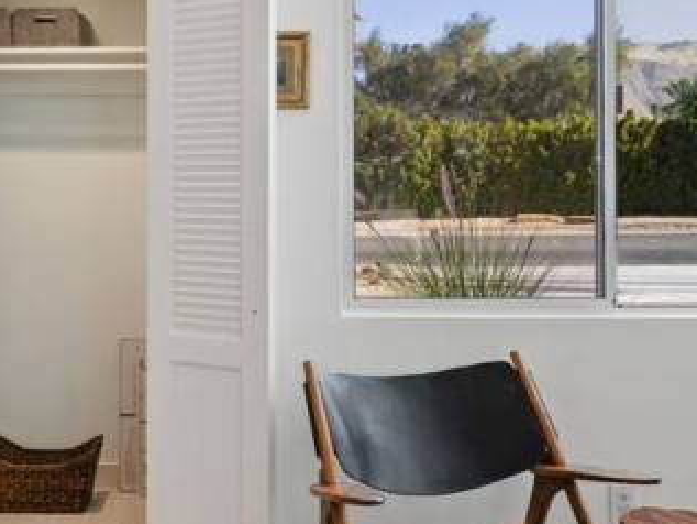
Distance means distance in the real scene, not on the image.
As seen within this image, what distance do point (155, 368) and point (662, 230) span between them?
1716 mm

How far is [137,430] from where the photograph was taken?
4.46 m

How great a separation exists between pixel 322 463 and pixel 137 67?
2.06 m

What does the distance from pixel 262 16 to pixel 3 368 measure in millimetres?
2446

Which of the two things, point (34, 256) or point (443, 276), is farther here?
point (34, 256)

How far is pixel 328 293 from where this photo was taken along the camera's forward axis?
3.22 meters

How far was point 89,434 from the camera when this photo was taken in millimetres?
4588

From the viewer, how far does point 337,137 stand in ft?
10.5

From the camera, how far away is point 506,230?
3.44 metres

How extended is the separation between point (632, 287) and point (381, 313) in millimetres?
842

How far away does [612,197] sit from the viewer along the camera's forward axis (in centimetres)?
343

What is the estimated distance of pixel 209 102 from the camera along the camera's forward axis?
295 centimetres

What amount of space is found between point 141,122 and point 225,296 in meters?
1.79

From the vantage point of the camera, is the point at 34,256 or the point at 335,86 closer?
the point at 335,86

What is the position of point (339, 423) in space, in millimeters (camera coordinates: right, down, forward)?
(-33, 452, 2923)

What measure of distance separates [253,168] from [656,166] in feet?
4.56

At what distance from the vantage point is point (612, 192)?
11.2 feet

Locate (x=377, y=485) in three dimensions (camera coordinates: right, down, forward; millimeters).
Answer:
(69, 615, 2909)

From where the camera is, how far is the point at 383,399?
3.03 metres

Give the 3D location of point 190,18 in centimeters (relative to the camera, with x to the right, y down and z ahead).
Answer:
(-48, -73, 296)

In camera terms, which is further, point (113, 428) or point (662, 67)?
point (113, 428)
